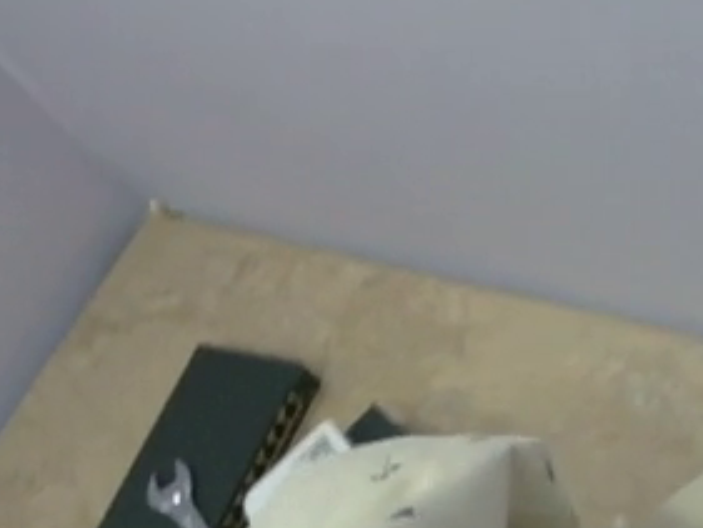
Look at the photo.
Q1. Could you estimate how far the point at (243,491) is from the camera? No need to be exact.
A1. 66 cm

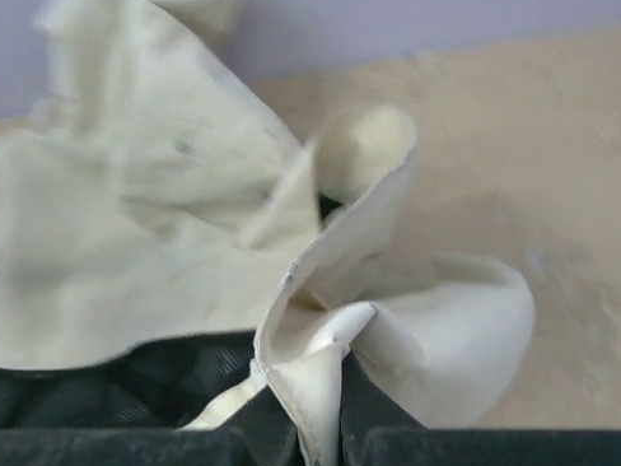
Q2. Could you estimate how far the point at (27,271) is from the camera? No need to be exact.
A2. 45 cm

